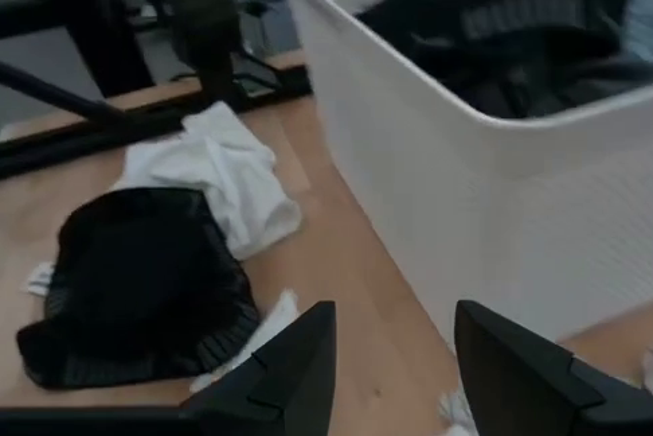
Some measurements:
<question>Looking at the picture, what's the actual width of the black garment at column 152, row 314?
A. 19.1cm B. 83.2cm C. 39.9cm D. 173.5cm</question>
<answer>A. 19.1cm</answer>
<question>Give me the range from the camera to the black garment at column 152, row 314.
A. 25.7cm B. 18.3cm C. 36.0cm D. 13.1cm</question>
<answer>C. 36.0cm</answer>
